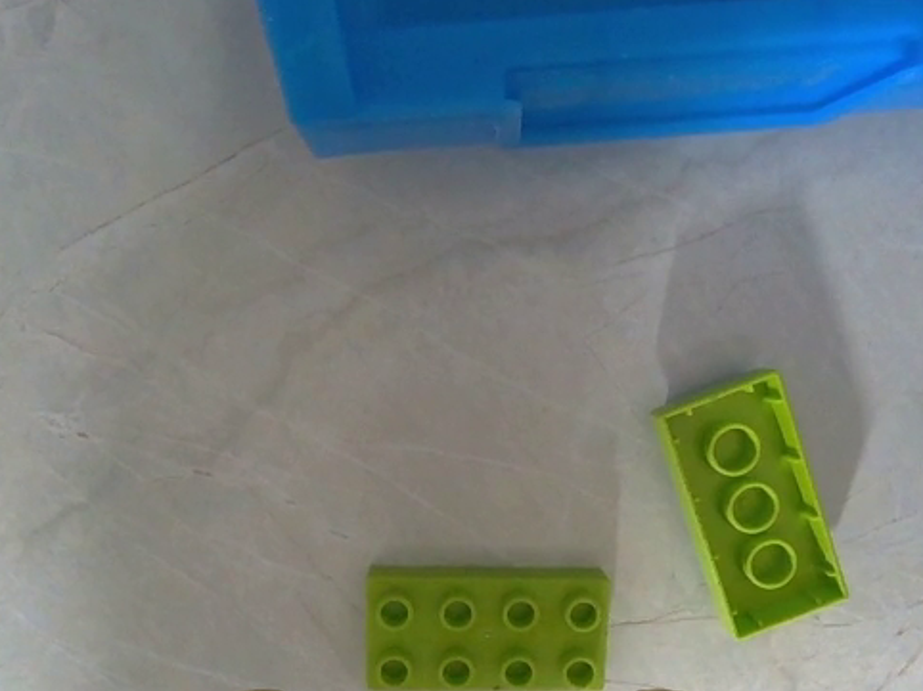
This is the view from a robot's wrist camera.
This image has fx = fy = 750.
Query: Seen from the camera, does the lime studded brick at 450,628 have to move closer or farther to get over to the blue tray at 385,67?
Result: Closer.
Query: Vertically in the image, from the blue tray at 385,67 to the lime studded brick at 450,628: up or down?
Result: Down.
Query: At a 0.071 metres opening, is the lime studded brick at 450,628 narrow enough for the gripper fingers? Return a boolean.
Result: True
